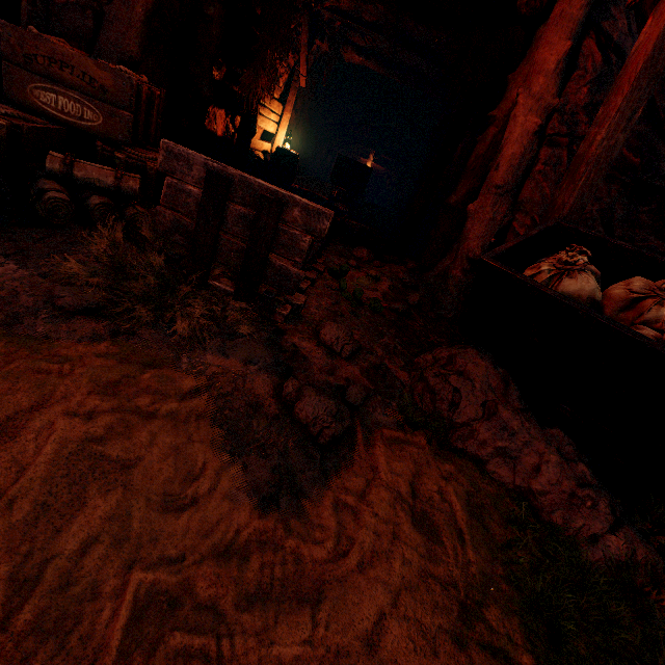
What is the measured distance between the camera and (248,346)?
2.32 meters

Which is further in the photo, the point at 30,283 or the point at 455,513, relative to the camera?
the point at 30,283

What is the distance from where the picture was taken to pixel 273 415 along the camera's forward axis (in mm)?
1972

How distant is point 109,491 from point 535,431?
2.41 meters

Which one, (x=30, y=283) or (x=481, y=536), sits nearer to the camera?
(x=481, y=536)

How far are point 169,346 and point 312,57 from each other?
11.1 m

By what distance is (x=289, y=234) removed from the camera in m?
2.24

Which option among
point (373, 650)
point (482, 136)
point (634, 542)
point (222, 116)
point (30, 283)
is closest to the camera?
point (373, 650)

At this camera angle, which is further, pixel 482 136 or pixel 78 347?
pixel 482 136

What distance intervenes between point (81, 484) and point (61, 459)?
5.1 inches

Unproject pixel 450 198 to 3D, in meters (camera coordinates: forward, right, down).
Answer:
(5.40, 1.92, -2.17)

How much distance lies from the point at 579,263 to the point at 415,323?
1.59 m

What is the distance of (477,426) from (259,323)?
1.69 meters

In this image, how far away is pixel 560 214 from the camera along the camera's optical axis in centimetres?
304

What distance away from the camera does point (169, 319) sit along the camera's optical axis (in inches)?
89.1

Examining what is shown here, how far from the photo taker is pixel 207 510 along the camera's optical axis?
1.50 meters

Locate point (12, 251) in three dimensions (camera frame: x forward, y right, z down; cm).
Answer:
(227, -218, -55)

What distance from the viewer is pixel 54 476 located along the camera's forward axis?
1296 millimetres

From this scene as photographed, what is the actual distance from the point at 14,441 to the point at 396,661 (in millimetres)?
1745

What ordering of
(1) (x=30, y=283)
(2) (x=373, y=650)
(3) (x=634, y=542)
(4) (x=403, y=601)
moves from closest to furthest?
1. (2) (x=373, y=650)
2. (4) (x=403, y=601)
3. (3) (x=634, y=542)
4. (1) (x=30, y=283)

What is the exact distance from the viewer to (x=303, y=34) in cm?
784

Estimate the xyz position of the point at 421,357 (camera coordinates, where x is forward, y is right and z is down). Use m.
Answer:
(2.82, 0.75, 0.22)

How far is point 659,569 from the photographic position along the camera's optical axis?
186 cm
